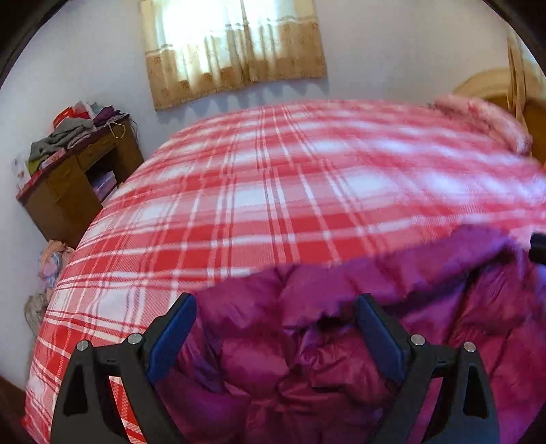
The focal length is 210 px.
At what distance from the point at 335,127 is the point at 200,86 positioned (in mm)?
1450

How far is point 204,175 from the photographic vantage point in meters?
0.356

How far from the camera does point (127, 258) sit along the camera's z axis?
22.0 centimetres

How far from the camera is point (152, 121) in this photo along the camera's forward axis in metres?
1.477

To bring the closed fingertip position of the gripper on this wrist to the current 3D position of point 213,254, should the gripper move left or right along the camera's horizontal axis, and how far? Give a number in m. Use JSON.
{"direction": "left", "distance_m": 0.064}

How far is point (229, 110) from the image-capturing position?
60.59 inches

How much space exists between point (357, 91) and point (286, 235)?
6.255 feet

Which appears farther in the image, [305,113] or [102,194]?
[102,194]

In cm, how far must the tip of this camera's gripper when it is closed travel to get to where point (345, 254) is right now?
9.3

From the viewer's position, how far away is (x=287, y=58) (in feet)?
3.999

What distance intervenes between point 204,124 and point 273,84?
1052mm

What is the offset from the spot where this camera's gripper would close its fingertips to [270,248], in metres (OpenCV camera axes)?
(-0.005, -0.022, 0.080)

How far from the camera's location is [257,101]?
4.955 ft

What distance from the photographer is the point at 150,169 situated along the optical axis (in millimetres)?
466

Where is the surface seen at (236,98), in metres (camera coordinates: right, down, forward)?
(-0.321, -1.152, 1.472)

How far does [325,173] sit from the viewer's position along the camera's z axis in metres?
0.304

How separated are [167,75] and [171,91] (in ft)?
0.536

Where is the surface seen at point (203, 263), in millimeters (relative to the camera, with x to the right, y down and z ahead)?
(-73, 28, 205)

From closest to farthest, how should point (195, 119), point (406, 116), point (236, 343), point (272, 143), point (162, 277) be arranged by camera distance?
point (236, 343) < point (162, 277) < point (272, 143) < point (406, 116) < point (195, 119)

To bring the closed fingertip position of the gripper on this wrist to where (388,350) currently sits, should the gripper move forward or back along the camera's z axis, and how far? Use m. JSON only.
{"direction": "back", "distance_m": 0.061}

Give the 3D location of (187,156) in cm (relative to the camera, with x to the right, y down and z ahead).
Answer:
(-21.8, -19.6, 46.5)

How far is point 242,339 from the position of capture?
0.392ft

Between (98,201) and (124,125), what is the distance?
76.2cm

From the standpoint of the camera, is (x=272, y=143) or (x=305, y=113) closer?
(x=272, y=143)

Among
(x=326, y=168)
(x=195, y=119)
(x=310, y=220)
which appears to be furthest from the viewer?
(x=195, y=119)

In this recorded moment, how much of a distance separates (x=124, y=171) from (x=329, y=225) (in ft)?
6.201

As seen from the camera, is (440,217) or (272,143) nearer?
(440,217)
